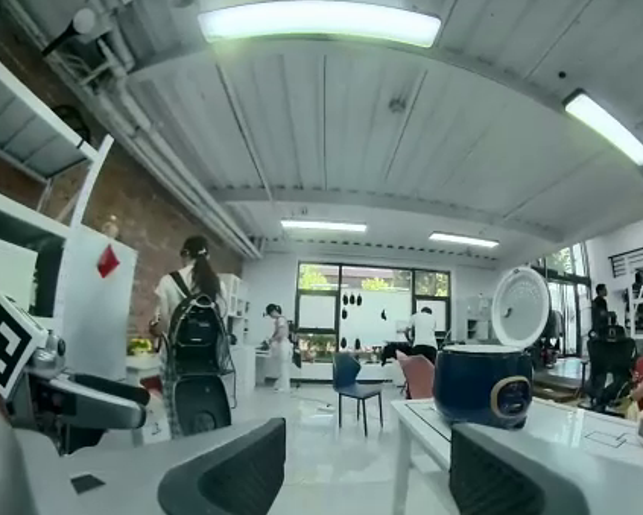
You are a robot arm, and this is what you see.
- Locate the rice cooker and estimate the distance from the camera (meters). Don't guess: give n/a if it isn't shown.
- (487, 380), 0.40 meters
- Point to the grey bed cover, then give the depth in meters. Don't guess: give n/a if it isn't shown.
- n/a
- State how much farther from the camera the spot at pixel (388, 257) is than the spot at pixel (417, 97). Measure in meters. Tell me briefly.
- 2.86 meters.
